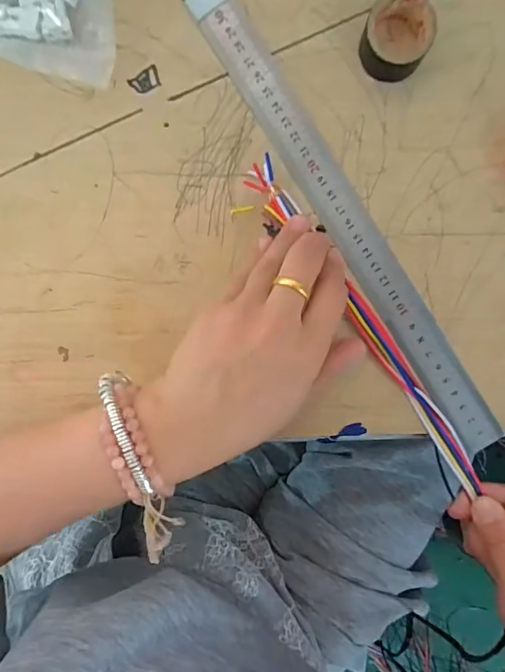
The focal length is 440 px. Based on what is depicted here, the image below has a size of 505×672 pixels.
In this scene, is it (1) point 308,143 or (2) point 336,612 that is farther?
(2) point 336,612

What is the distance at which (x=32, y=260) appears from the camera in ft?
0.87

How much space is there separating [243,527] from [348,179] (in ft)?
1.04

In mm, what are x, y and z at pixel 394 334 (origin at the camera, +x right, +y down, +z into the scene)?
(84, 0, 270)

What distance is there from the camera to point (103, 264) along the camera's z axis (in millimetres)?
269

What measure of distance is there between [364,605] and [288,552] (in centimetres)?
8.2

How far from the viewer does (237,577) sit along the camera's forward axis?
35.1 centimetres

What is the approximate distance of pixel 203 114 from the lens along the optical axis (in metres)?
0.27

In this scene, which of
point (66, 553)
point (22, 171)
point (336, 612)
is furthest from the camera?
point (336, 612)

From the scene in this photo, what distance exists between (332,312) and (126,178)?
146mm

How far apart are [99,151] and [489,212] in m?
0.23

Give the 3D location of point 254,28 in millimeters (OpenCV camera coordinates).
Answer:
(1, -173, 265)

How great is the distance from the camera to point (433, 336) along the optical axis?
27.2cm

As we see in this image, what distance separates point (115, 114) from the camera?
26.6cm

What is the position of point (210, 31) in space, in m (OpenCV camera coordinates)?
(-0.024, -0.172, 0.265)

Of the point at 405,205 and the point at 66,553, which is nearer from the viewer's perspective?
the point at 405,205

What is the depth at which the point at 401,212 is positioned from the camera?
10.64 inches

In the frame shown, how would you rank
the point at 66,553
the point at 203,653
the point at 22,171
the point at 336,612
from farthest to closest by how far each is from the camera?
the point at 336,612 > the point at 66,553 > the point at 22,171 > the point at 203,653

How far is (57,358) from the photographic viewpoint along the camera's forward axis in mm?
266

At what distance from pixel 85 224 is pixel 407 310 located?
19.9 cm

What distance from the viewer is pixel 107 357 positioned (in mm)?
265

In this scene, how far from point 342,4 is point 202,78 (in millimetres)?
88
